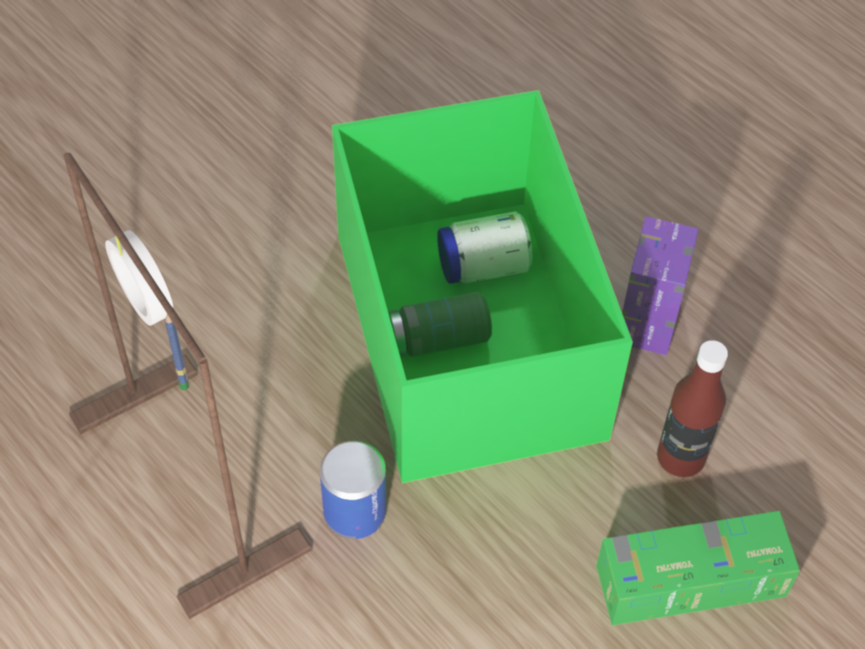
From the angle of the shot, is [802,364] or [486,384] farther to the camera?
[802,364]

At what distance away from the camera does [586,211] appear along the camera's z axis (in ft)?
6.800

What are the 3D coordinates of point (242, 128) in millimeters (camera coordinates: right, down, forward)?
(-264, -272, 2144)

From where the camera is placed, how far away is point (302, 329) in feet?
6.428

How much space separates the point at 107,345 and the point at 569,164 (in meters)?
0.671

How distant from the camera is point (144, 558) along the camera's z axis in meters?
1.779

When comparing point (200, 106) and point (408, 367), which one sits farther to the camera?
point (200, 106)

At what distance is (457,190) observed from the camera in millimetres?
2014

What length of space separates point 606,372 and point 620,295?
0.281 meters

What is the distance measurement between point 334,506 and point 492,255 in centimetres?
40.5

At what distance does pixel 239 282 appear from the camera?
199.8cm

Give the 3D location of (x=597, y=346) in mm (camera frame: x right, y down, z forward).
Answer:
(181, 24, 1690)

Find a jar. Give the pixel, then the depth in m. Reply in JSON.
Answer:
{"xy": [485, 248], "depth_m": 1.942}

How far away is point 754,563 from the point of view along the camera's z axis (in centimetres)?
170.9

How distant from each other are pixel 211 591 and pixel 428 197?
0.592 meters

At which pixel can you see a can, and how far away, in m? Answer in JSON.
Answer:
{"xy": [353, 489], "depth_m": 1.710}

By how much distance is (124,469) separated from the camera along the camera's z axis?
184.3 centimetres

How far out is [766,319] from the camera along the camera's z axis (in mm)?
1980

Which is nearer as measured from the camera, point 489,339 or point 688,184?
point 489,339
